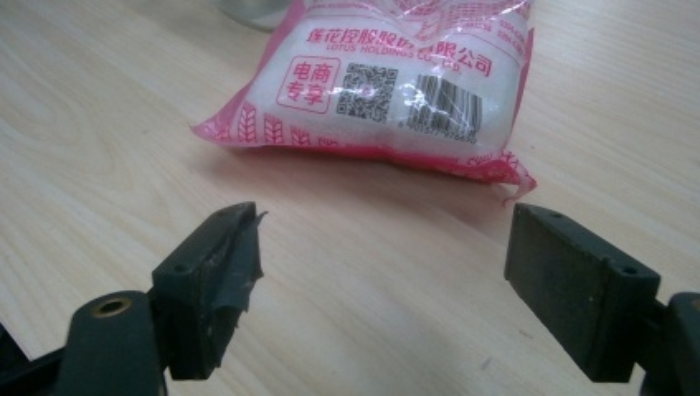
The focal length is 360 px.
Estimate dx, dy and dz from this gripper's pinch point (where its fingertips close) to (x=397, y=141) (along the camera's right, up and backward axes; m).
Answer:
(0.010, 0.030, -0.034)

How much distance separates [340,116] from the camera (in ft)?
0.487

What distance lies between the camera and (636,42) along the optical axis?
0.816ft

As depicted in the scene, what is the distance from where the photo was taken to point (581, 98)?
213 millimetres

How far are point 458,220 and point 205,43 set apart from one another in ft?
0.650

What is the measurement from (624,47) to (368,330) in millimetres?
263

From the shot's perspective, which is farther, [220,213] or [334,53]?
[334,53]

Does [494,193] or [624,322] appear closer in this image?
[624,322]

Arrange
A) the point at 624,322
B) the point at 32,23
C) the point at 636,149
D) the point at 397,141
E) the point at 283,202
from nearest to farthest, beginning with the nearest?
the point at 624,322, the point at 397,141, the point at 283,202, the point at 636,149, the point at 32,23

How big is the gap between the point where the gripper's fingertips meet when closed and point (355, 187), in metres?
0.061

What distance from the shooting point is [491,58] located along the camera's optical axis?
0.142 meters

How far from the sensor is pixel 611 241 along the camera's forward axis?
159 millimetres

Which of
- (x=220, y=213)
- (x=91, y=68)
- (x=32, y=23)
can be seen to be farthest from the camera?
(x=32, y=23)

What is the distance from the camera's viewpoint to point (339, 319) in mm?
137

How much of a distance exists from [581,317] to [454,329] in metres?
0.069

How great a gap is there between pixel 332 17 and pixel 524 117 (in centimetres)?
11.9

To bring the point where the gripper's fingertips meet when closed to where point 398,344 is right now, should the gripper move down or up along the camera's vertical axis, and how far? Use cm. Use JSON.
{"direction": "down", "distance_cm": 4.7}

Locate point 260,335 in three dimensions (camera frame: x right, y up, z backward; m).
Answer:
(-0.033, -0.051, -0.133)

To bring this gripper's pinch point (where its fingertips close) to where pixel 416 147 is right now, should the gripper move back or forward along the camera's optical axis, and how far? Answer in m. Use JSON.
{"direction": "forward", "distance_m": 0.033}

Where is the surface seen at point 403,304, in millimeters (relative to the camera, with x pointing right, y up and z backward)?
(21, -42, -141)

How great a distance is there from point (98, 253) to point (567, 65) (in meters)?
0.283

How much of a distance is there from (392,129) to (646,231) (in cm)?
12.6

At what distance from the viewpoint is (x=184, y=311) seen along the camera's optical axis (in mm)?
64

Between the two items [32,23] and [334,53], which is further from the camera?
[32,23]

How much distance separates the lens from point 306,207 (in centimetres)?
16.5

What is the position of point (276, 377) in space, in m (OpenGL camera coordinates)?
(-0.026, -0.063, -0.125)

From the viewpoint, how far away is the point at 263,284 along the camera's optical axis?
0.144 m
